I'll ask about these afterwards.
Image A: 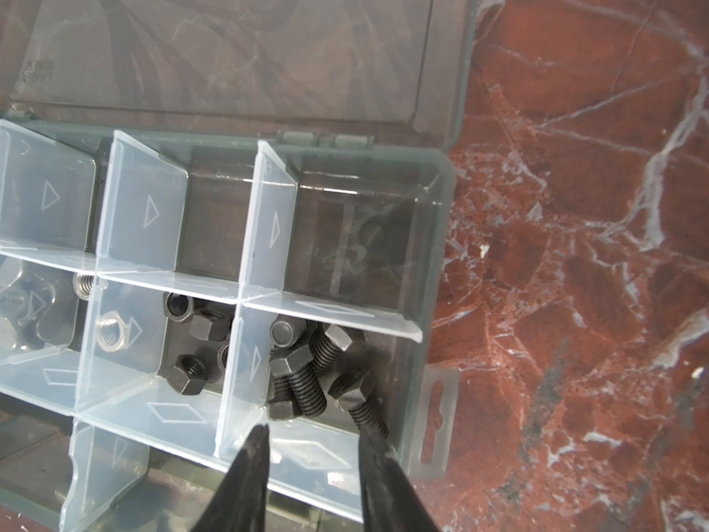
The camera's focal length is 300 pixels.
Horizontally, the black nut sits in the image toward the left.
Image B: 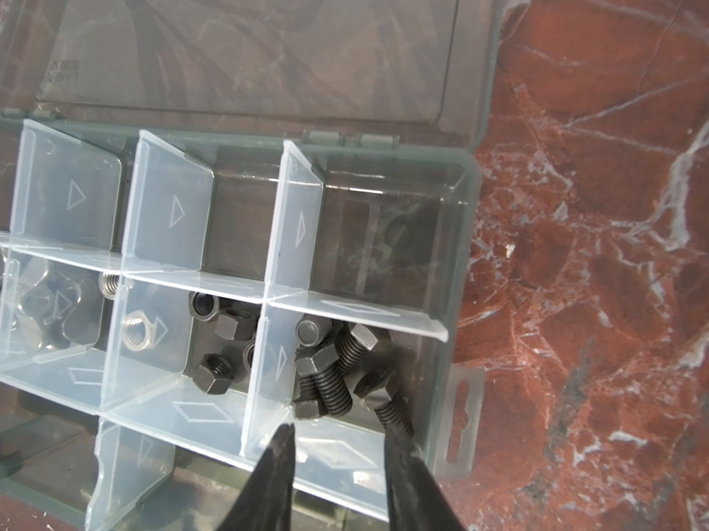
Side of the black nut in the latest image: left.
